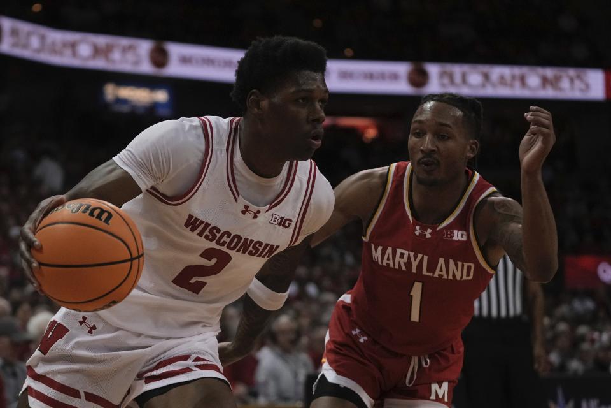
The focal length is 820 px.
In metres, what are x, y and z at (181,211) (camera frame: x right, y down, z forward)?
(-0.51, 0.03, 3.38)

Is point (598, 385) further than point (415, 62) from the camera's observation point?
No

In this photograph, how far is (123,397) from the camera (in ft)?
11.1

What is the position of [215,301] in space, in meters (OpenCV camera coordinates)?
(-0.40, 0.43, 3.62)

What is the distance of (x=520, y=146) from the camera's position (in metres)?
3.59

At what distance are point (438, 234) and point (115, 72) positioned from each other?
61.5 feet

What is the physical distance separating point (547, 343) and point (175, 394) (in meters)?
10.5

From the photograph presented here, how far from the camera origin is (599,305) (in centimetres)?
1700

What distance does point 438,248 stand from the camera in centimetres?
391

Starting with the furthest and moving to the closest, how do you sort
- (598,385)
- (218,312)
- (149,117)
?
1. (149,117)
2. (598,385)
3. (218,312)

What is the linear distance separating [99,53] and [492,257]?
628 inches

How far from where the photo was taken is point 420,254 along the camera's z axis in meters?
3.91

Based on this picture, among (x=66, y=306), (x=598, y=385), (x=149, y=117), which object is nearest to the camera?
(x=66, y=306)

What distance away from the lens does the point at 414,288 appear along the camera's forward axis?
3.93 meters

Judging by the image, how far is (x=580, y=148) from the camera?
2470 centimetres

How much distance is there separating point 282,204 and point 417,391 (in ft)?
3.83

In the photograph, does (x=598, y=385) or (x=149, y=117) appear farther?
(x=149, y=117)

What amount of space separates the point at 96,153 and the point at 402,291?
15530 millimetres

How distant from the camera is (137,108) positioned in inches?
871

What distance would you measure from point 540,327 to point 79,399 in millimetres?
4109

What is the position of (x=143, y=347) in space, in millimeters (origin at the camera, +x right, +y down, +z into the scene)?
(-671, 592, 3393)

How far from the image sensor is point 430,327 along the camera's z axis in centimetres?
396
